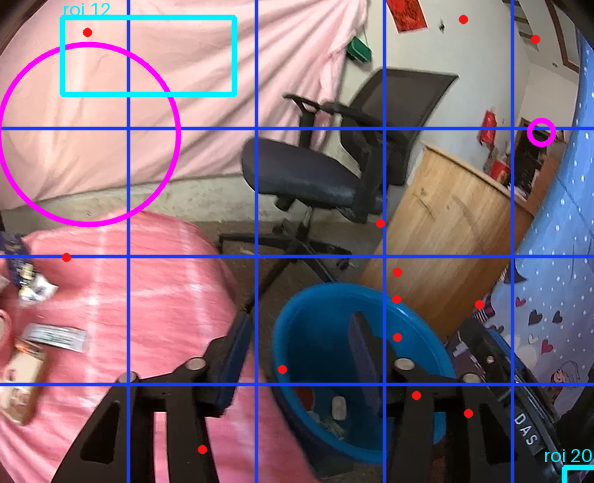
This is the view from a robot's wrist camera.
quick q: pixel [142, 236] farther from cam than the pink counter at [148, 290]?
Yes.
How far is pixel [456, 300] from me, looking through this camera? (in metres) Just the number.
0.524
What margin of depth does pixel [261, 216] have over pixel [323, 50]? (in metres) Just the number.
0.501
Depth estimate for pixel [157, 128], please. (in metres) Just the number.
0.793
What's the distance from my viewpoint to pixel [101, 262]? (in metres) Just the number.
0.188
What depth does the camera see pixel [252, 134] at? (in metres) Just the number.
0.992
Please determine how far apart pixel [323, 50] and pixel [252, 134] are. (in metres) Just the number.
0.531
